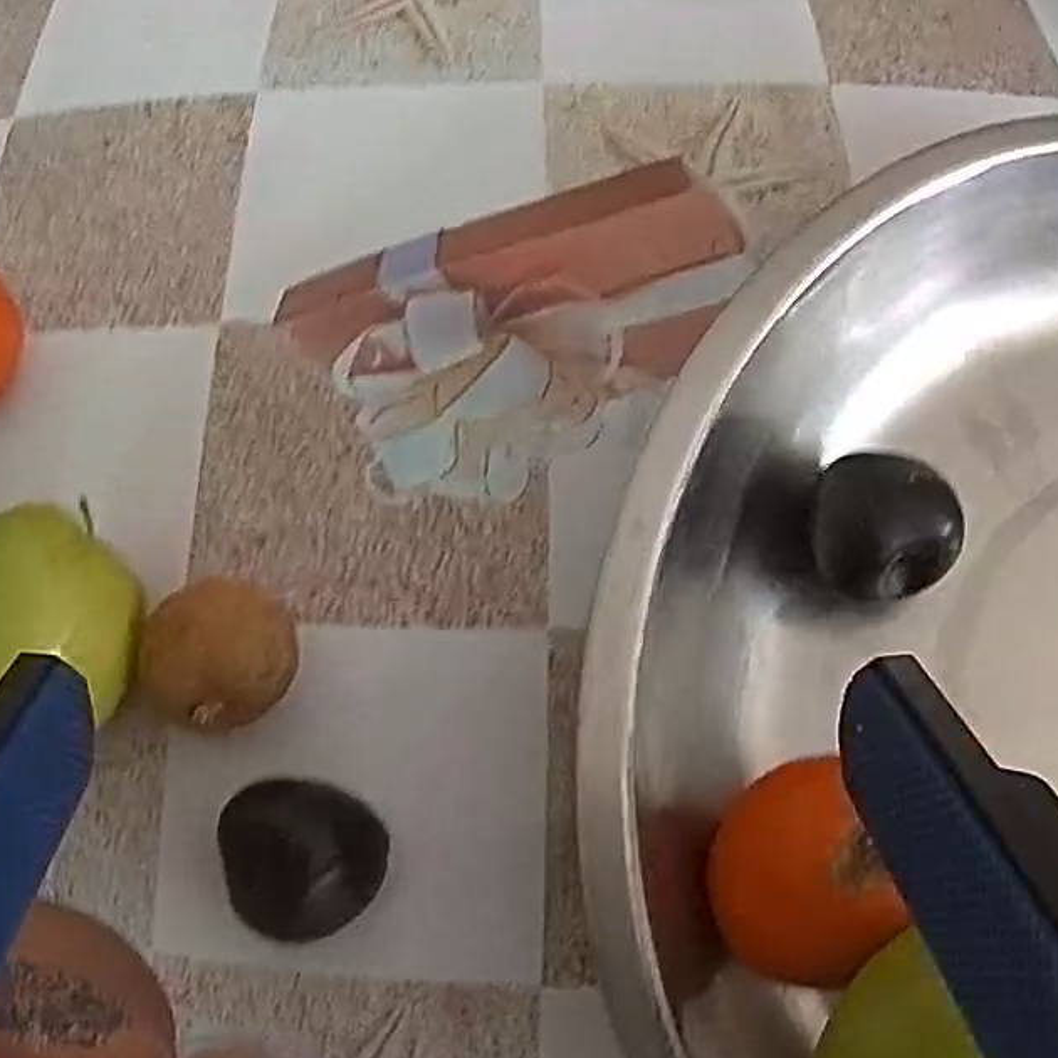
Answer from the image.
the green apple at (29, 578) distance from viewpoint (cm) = 14.8
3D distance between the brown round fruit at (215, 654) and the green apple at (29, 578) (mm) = 32
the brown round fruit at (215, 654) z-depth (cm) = 15.2
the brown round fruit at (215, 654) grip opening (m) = 0.024
